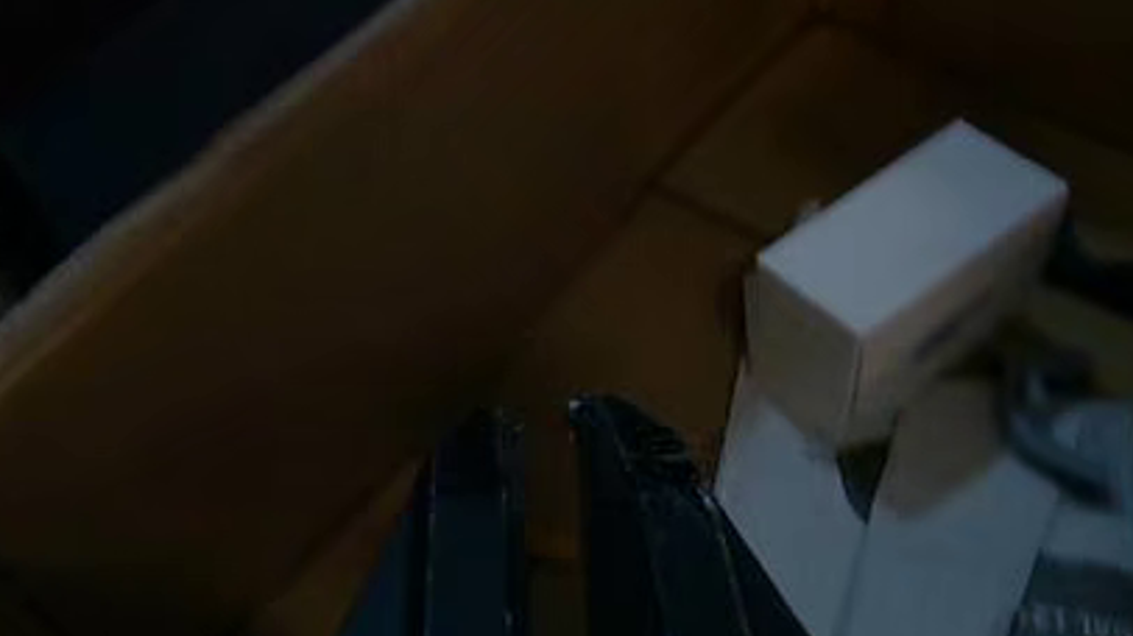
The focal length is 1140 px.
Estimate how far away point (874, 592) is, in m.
0.35
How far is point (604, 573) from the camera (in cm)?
8.5
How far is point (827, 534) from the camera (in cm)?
36.2
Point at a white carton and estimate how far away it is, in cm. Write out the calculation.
Location: (908, 271)
Edges: (769, 395), (1017, 154)
Apparent size = sqrt((1017 - 769)**2 + (395 - 154)**2) = 346 px
Physical size ~ 11.2 cm
Distance = focal length * physical size / apparent size = 1140 * 11.2 / 346 = 36.9 cm
